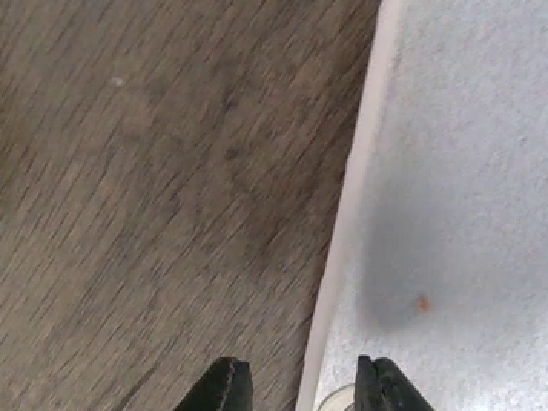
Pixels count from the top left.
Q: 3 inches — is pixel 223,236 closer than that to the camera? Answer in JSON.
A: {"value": false}
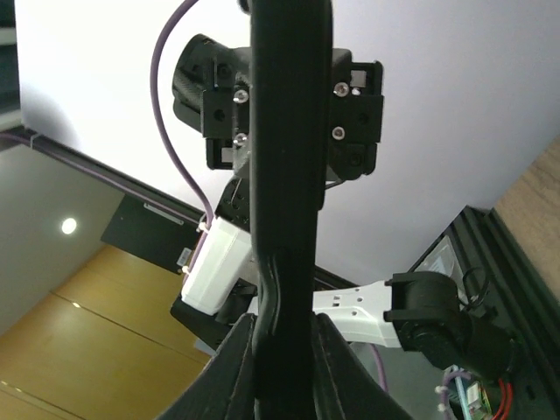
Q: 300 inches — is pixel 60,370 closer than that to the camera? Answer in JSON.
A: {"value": true}
